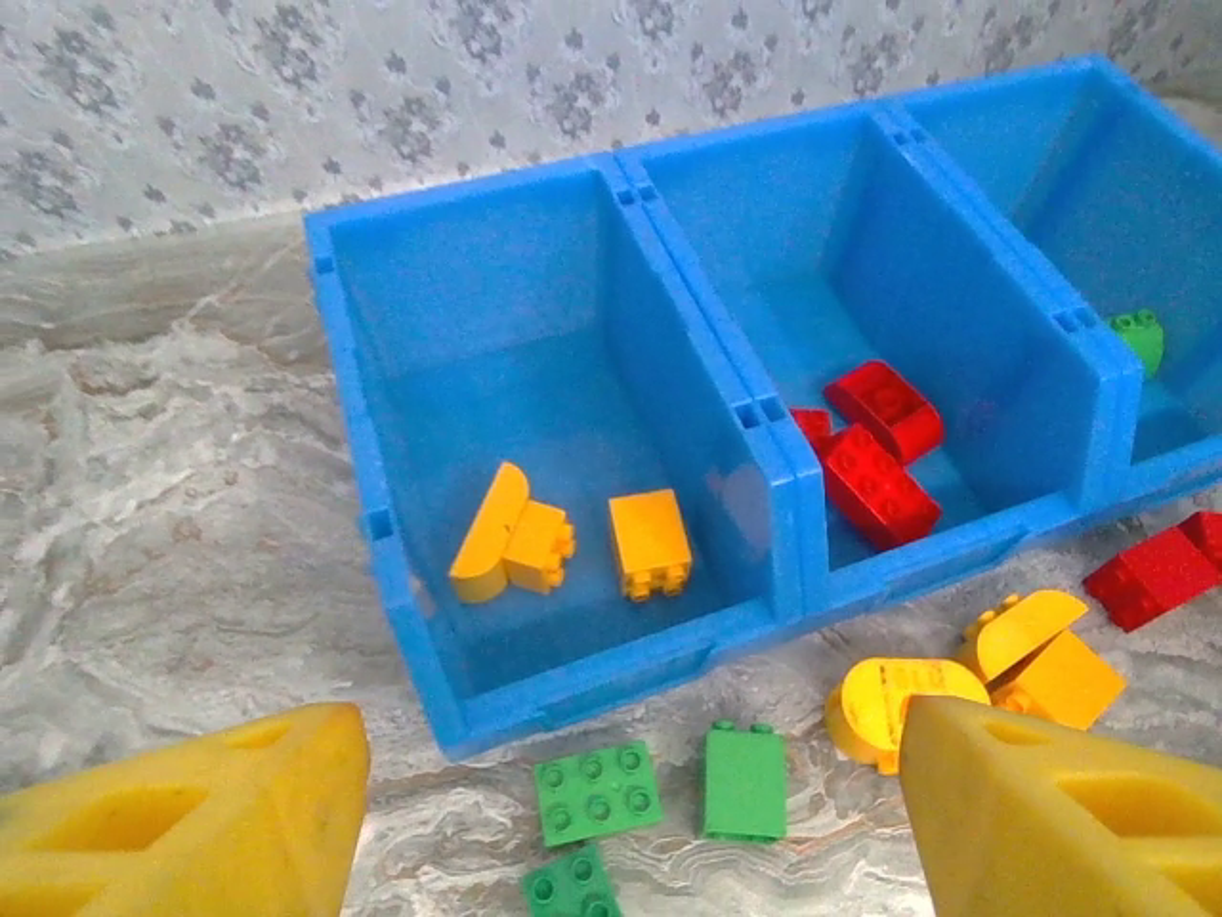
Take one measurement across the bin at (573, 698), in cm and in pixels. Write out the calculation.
Real span ≈ 14.8 cm
Edges: (362, 492), (741, 388)
Span in pixels = √((741 − 362)² + (492 − 388)²) = 393 px
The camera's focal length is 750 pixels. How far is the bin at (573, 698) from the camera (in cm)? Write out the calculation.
Distance = focal length × real span / span in pixels = 750 × 14.8 / 393 = 28.2 cm
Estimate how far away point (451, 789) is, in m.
0.319
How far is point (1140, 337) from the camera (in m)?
0.427
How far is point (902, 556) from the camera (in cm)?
32.1
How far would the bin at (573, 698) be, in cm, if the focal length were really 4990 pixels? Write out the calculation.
Distance = focal length × real span / span in pixels = 4990 × 14.8 / 393 = 187.9 cm
